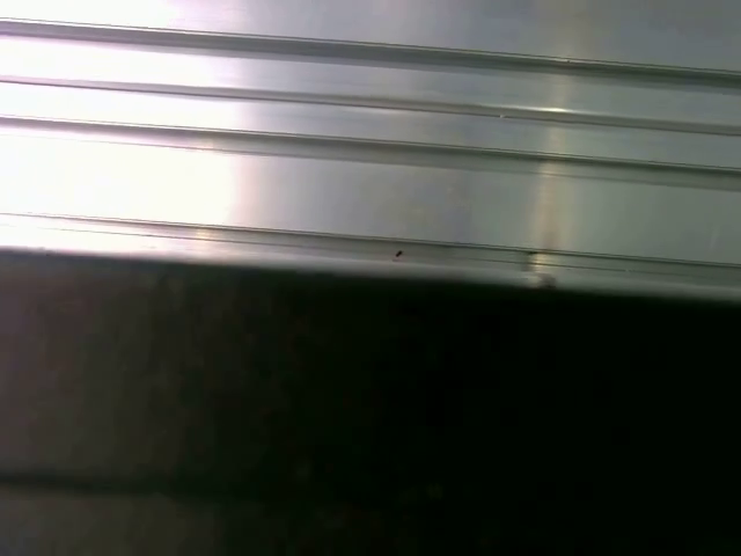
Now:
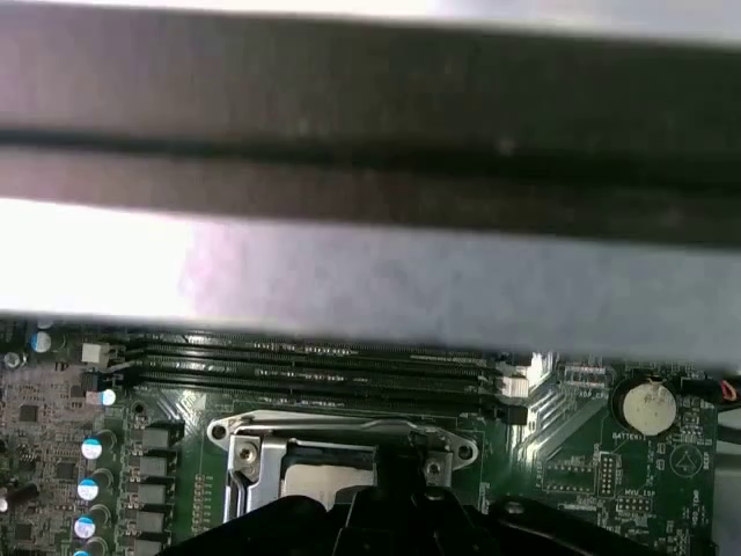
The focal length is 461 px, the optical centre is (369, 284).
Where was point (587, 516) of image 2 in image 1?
out of view
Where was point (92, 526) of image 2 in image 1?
out of view
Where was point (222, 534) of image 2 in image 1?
out of view
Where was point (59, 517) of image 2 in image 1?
out of view
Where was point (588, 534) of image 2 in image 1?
out of view
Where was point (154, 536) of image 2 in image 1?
out of view
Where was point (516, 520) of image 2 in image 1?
out of view
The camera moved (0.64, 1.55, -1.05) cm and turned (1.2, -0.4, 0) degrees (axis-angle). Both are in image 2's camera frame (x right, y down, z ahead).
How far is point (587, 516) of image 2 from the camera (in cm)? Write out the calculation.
Match in image 1: out of view, so can't triangulate
Depth ≈ 17.5 cm
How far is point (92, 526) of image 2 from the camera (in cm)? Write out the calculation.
Match in image 1: out of view, so can't triangulate
Depth ≈ 16.8 cm
